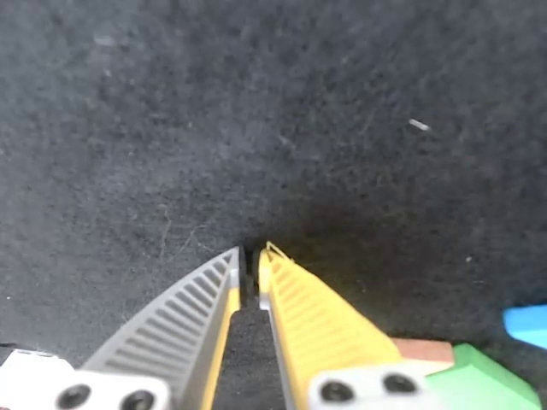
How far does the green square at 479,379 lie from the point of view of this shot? Maybe 11.3 cm.
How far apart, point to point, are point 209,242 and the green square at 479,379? ~8.7 cm
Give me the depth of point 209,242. About 10.7 cm.
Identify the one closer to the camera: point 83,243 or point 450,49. Point 450,49 is the nearer one.
